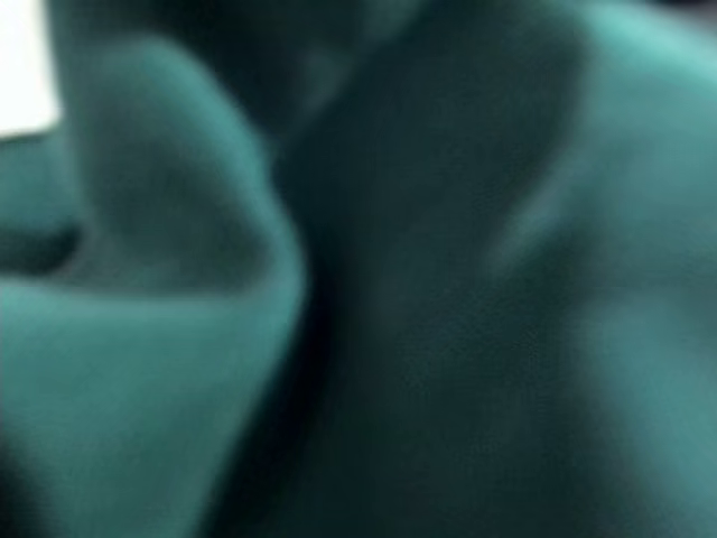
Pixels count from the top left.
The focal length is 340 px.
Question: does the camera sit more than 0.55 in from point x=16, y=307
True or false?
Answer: True

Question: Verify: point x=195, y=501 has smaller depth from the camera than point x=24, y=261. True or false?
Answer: True

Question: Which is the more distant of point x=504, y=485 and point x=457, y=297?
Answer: Point x=457, y=297.

